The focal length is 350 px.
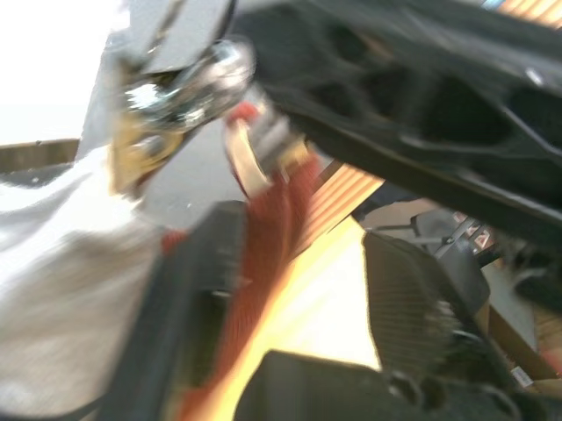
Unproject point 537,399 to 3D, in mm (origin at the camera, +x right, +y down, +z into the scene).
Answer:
(40, 29, 53)

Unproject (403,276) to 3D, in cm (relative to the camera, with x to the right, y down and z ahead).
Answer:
(2.5, 1.3, 7.0)

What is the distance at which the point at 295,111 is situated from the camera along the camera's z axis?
66 mm

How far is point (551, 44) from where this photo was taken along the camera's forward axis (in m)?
0.048

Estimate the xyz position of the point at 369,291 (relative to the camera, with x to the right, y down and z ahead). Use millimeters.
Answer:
(21, 19, 82)

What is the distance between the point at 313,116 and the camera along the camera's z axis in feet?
0.211

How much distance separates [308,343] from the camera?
0.392 m

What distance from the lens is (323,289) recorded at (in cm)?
45.8

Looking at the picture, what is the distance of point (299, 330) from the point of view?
400 mm

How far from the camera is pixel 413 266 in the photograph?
0.224ft

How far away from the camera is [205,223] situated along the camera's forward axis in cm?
7.5

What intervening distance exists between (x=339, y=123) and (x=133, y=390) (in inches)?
2.03

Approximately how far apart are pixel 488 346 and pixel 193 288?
0.047 meters

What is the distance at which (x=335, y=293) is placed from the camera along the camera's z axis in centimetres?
46.1
